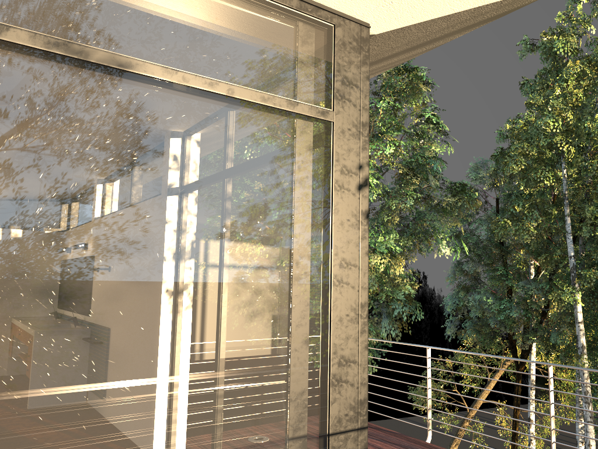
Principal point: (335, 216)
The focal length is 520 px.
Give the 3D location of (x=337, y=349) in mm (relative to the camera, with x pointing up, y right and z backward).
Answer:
(-548, 11, -2136)

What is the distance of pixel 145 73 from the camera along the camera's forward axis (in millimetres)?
1760

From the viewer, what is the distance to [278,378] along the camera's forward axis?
1965mm

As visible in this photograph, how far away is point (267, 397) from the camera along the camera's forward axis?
193cm

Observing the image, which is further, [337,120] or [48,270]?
[337,120]

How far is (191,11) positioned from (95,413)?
1403 millimetres

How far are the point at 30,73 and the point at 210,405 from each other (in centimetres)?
121

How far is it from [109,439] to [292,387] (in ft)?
2.20

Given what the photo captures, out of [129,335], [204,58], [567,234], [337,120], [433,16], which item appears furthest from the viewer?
[567,234]

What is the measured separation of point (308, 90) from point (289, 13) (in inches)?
12.9

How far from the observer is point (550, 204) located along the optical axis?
1470cm

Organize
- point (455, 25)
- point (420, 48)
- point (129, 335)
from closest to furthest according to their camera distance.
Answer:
1. point (129, 335)
2. point (455, 25)
3. point (420, 48)

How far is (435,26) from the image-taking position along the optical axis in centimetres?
259

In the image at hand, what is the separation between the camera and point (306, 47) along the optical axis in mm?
2194

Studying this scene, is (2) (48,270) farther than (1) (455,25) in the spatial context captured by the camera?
No

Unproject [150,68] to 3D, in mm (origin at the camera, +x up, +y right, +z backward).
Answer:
(510, -634, -1771)

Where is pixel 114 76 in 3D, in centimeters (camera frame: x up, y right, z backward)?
(46, -73, -170)

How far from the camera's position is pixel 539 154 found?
13.3 m

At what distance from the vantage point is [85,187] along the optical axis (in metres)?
1.62

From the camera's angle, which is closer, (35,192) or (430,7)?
(35,192)

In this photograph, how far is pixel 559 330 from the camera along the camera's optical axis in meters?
14.2

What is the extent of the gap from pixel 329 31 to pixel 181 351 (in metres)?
1.47

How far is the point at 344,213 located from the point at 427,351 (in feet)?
8.36
